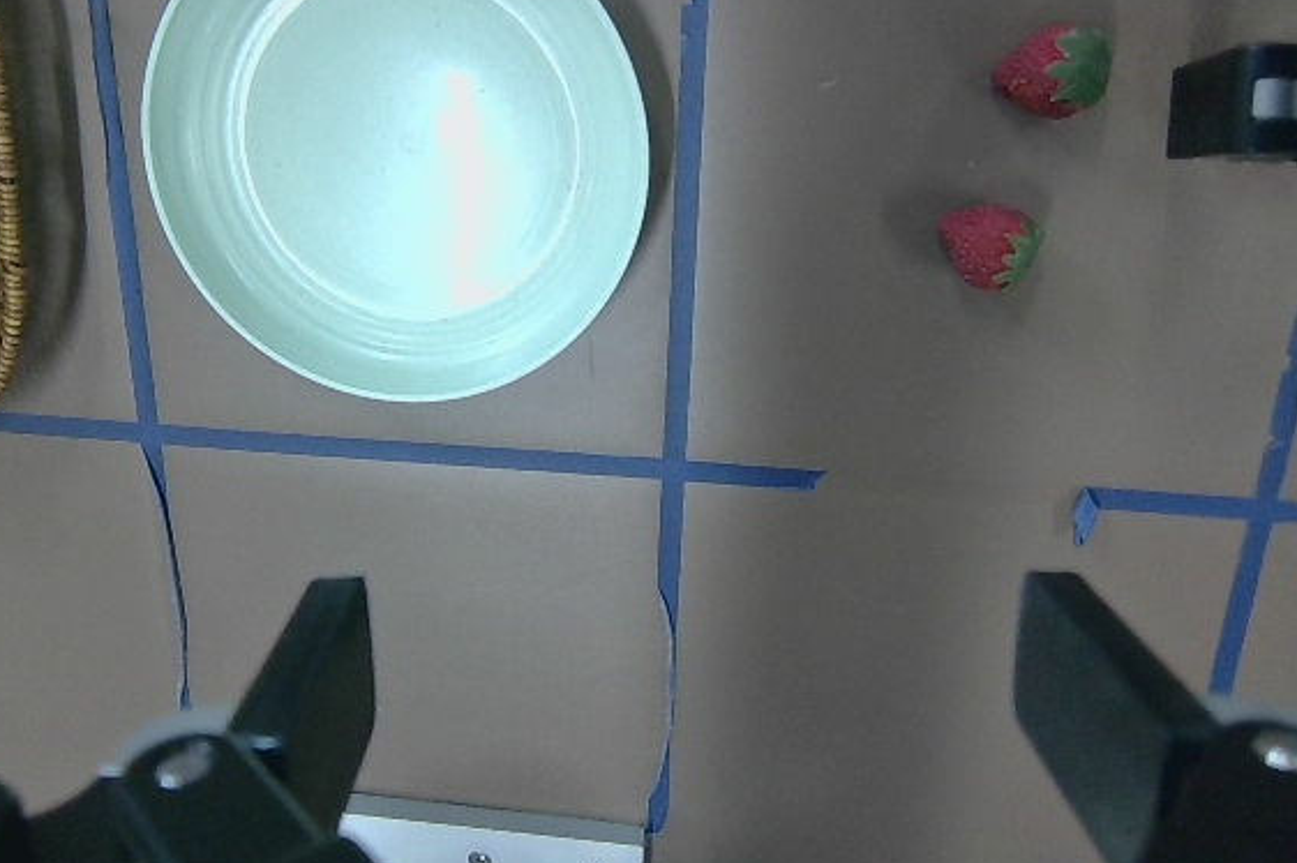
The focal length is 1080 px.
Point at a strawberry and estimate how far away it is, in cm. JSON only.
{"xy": [1053, 74], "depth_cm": 36.3}
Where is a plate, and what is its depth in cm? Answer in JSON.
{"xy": [398, 123], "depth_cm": 42.0}
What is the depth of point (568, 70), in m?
0.401
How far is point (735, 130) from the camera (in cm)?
41.2
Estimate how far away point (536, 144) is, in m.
0.415
